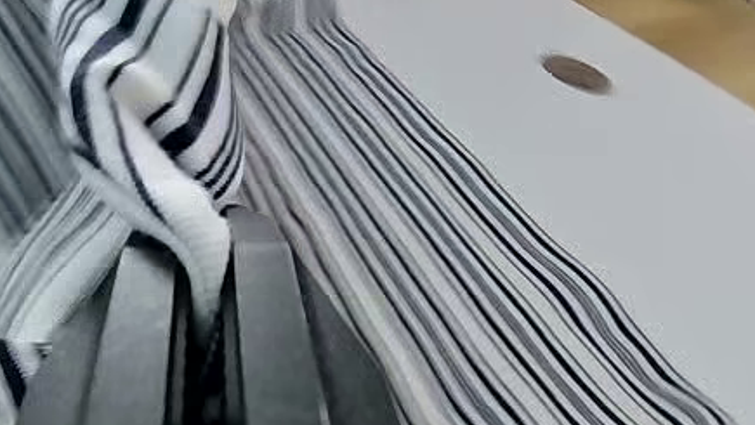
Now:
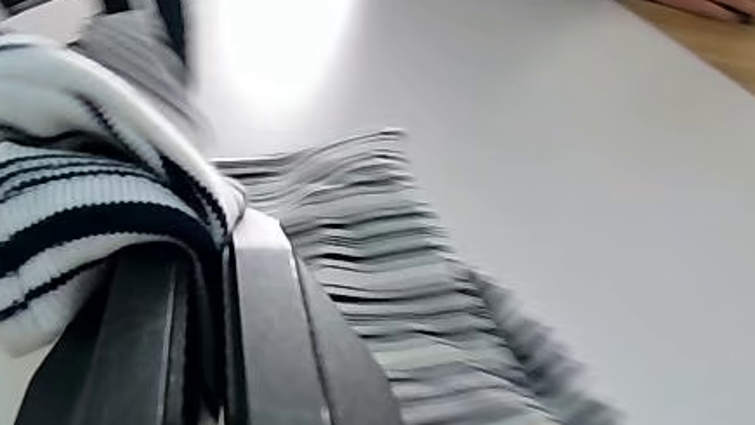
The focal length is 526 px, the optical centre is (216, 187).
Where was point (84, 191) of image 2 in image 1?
moved
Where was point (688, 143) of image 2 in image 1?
out of view
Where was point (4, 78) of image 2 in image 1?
moved
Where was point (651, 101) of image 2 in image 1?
out of view
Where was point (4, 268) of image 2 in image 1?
on the gripper
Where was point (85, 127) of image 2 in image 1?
moved
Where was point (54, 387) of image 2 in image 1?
on the gripper
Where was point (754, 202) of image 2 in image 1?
out of view
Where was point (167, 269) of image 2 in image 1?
on the gripper
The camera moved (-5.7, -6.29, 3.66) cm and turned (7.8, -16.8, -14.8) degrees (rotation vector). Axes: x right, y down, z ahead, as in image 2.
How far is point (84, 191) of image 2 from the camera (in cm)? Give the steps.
In image 1: it moved, so can't triangulate
Depth by eye: about 7.4 cm
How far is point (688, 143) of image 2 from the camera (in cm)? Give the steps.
In image 1: out of view, so can't triangulate
Depth by eye: about 40.7 cm
